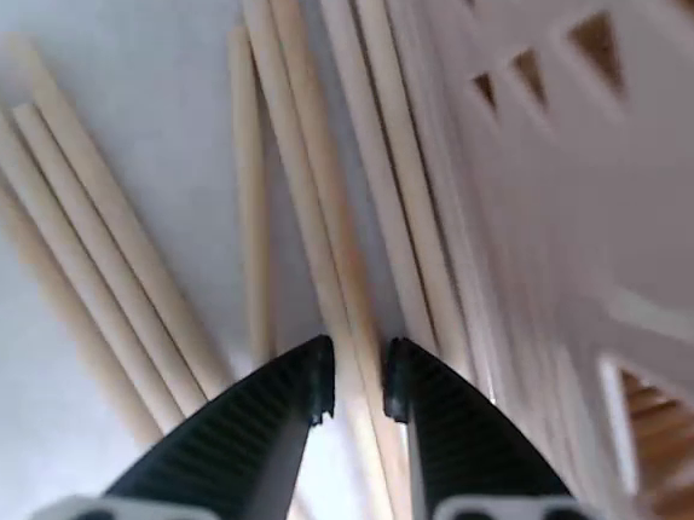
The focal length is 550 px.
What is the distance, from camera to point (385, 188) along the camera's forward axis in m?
0.13

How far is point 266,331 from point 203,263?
25mm

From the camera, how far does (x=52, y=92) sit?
129 millimetres

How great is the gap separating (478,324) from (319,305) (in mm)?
42

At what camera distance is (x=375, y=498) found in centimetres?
15.5

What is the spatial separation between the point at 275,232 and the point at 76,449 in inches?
3.19

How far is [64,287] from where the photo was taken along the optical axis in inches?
5.58

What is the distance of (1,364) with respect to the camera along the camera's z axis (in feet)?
0.47

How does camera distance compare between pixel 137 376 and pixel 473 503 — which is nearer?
pixel 473 503

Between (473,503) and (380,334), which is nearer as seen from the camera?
(473,503)

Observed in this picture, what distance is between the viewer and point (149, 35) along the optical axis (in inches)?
5.11

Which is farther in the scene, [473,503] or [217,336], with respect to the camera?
[217,336]

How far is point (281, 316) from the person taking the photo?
0.15 m

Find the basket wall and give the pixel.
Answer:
(589, 191)

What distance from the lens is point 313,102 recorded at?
0.414ft

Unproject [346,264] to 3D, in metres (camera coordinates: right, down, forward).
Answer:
(0.000, 0.001, 0.140)

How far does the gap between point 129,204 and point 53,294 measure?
31 mm

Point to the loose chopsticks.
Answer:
[80,203]

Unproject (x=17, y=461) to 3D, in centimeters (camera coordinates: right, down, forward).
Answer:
(-9.0, 5.5, 15.0)
